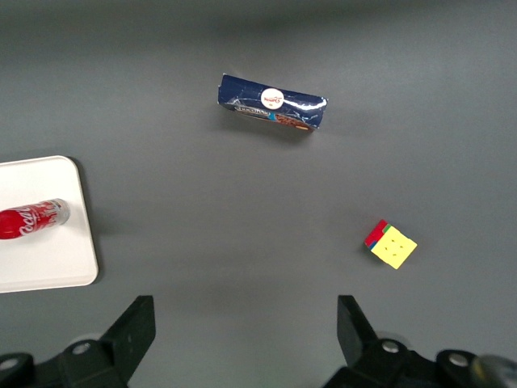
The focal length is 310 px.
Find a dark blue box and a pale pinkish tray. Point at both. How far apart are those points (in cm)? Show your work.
Dark blue box: pixel (272, 102), depth ≈ 44.3 cm
Pale pinkish tray: pixel (48, 259), depth ≈ 63.6 cm
Gap across the image ≈ 52.7 cm
Depth gap = 63.6 − 44.3 = 19.3 cm
Distance = √(gap across the image² + depth gap²) = √(52.7² + 19.3²) = 56.1 cm
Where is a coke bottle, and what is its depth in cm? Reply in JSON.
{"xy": [32, 219], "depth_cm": 53.5}
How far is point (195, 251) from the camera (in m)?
0.61
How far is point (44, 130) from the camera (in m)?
0.60
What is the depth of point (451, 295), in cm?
59.2
